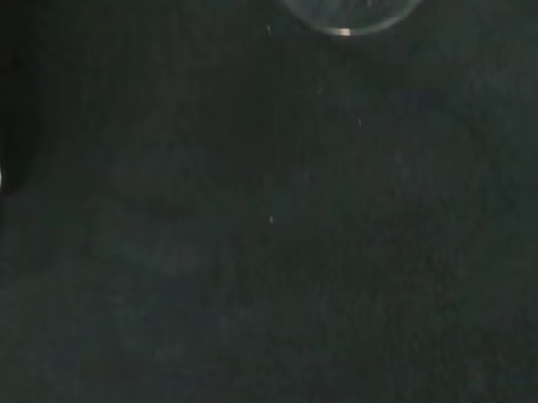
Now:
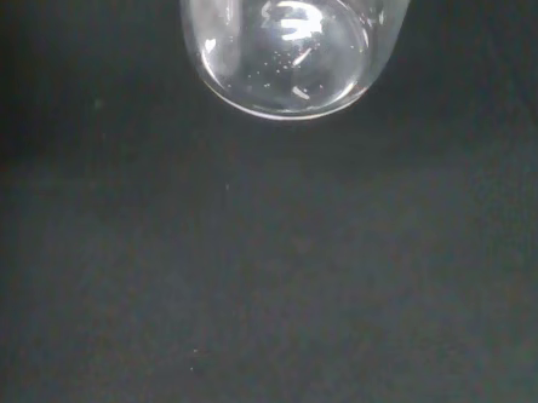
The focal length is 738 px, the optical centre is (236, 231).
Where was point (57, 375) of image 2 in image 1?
[110, 80]
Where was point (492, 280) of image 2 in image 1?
out of view
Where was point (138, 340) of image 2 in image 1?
[199, 28]
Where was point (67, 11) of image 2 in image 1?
out of view
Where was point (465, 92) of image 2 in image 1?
out of view
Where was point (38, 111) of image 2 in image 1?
out of view
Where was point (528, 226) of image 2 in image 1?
out of view
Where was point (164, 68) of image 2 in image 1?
out of view
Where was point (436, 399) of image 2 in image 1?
out of view
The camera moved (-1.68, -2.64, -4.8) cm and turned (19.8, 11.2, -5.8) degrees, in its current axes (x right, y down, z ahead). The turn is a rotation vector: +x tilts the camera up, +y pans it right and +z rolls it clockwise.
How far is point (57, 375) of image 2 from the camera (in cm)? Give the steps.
In image 1: (110, 80)
Lens distortion: small
Without the rotation = (110, 80) rotated by (-19.8, -11.2, 5.8) degrees = (-40, 317)
Disparity in x = -40 − 57 = -97 px
Pixels from centre = -40 − 236 = -276 px
Depth = (focal length × move right − pixels from centre × move ahead) / disparity = (738 × (-1.68) − (-276) × (-4.8)) / (-97) = (-1239.84 − 1324.8) / (-97) = -2564.64 / (-97) = 26.4 cm
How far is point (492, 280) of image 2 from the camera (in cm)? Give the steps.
In image 1: out of view, so can't triangulate
Depth by eye ≈ 28.5 cm
